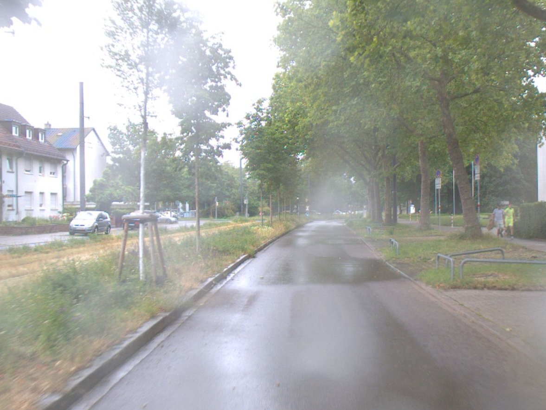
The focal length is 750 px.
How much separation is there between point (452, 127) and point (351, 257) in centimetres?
1169

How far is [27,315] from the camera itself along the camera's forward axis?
9.28m

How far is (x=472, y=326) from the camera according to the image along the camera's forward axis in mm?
9631

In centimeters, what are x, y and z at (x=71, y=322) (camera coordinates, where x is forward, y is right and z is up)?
(823, -217, -121)

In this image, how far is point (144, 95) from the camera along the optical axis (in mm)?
13180

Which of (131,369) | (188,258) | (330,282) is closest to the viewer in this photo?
(131,369)

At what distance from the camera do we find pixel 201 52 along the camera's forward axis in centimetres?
1952

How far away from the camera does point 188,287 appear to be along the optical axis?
13.0 metres

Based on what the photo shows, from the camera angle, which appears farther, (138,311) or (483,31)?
(483,31)

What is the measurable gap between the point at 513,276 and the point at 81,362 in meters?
9.84

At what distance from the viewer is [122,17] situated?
1323 cm

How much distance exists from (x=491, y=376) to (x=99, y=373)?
11.8ft

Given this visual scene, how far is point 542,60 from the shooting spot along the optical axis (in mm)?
24869

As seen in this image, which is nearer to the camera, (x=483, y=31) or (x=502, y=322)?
(x=502, y=322)

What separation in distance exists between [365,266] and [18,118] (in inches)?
2253

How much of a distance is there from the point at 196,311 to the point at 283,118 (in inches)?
1773

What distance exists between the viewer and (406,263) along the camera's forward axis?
21145 mm

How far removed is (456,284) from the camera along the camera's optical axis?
47.1 ft

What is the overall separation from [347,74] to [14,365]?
66.8 ft

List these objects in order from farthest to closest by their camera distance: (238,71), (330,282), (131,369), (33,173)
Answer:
(33,173)
(238,71)
(330,282)
(131,369)

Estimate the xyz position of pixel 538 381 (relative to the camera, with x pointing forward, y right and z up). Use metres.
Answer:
(6.63, 2.40, -1.52)

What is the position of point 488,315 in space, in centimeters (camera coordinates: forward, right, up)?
(1049, 306, -151)
